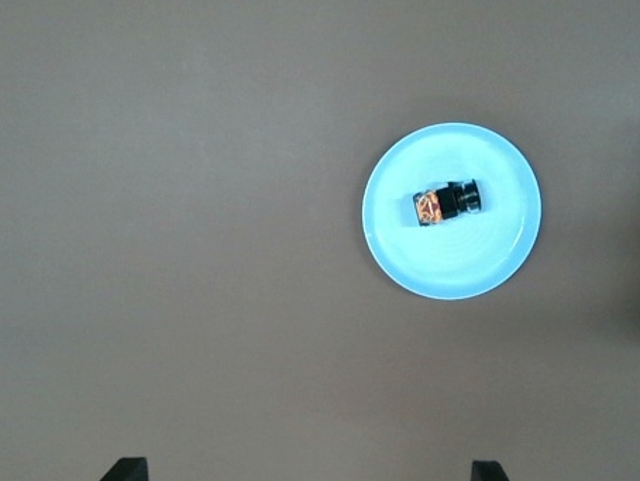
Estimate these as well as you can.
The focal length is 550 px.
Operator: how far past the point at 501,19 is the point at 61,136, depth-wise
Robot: by 9.1 centimetres
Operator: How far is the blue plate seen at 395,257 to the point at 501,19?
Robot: roughly 26.5 centimetres
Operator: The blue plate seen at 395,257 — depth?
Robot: It's 59.8 centimetres away.
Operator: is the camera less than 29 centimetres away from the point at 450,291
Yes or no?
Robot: no
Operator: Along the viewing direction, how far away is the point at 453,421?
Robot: Looks like 61.9 centimetres.
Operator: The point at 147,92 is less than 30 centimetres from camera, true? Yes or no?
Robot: no
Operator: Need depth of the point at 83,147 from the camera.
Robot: Roughly 65.0 centimetres.
